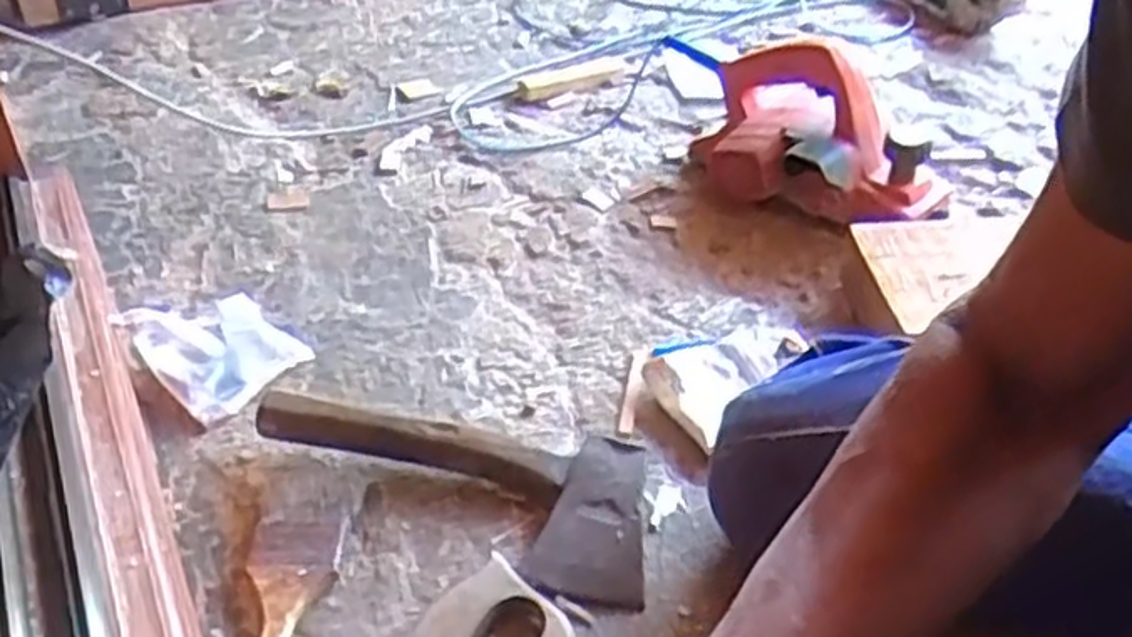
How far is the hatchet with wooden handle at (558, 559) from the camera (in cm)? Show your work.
Endpoints: (257, 431), (644, 486)
Actual span ≈ 26.1 cm
Span in pixels = √((644 − 257)² + (486 − 431)²) = 391 px
Focal length ≈ 1070 px
Distance = focal length × actual span ÷ span in pixels = 1070 × 26.1 ÷ 391 = 71.4 cm
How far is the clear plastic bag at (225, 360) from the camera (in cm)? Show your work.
Endpoints: (134, 308), (220, 422)
Actual span ≈ 11.1 cm
Span in pixels = √((220 − 134)² + (422 − 308)²) = 143 px
Distance = focal length × actual span ÷ span in pixels = 1070 × 11.1 ÷ 143 = 83.1 cm
